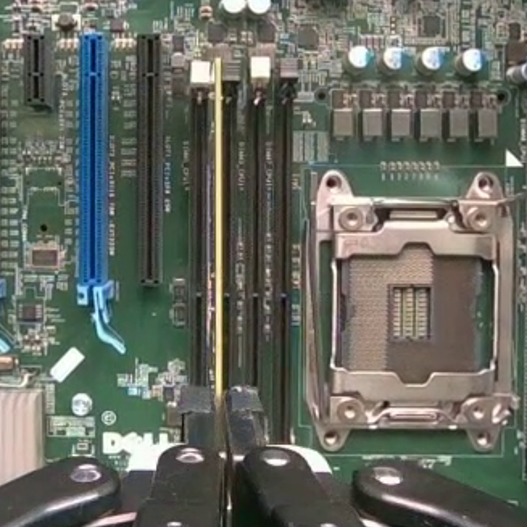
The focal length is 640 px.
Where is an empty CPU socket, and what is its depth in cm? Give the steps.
Position in the image: (410, 302)
Endpoints: (409, 428), (411, 198)
Apparent size = √((411 − 409)² + (428 − 198)²) = 230 px
True size ≈ 8.4 cm
Distance from the camera = focal length × true size ÷ apparent size = 640 × 8.4 ÷ 230 = 23.4 cm
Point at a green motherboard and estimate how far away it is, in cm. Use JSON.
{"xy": [33, 268], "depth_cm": 23.8}
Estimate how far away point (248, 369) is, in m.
0.23
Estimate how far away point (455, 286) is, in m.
0.23
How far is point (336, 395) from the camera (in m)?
0.23
